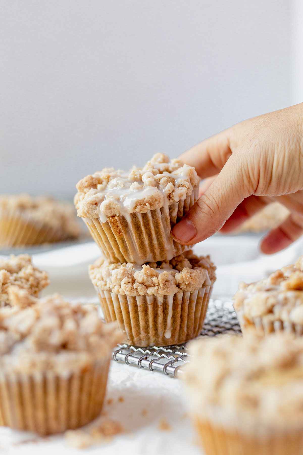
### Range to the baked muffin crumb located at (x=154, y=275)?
about 14.4 inches

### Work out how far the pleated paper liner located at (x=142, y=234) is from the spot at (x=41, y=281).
about 2.8 inches

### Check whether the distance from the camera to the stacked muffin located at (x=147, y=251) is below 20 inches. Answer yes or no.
yes

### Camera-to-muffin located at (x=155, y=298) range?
about 14.5 inches

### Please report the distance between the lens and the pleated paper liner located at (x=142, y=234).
about 14.3 inches

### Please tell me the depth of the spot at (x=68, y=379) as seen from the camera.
about 10.9 inches

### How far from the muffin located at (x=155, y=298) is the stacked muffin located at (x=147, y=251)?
about 1.1 inches

